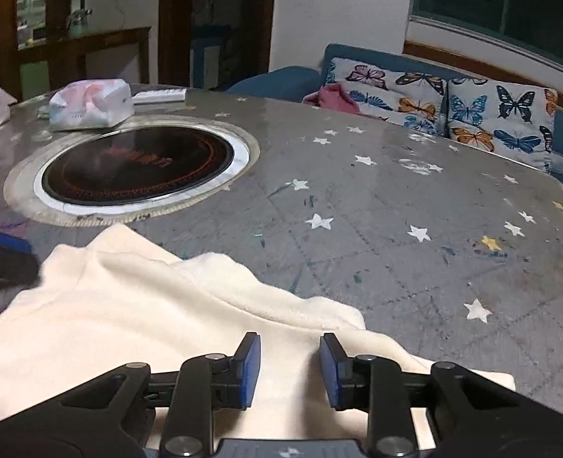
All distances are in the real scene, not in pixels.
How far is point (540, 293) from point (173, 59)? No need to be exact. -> About 2.7 m
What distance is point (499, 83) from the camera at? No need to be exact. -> About 1.5 m
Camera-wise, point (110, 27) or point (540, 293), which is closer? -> Point (540, 293)
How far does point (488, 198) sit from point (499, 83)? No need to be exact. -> About 1.5 m
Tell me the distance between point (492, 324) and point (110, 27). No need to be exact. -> About 3.0 m
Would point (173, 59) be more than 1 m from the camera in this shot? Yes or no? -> Yes
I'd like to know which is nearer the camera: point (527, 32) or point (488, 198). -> Point (488, 198)
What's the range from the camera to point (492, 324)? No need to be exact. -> About 0.2 m
